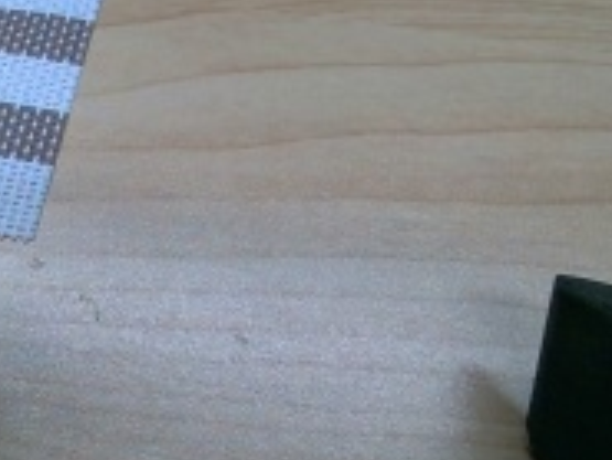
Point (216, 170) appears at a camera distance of 12.1 cm.
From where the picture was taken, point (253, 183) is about 12.0 cm away.
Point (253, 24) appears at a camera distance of 13.9 cm.
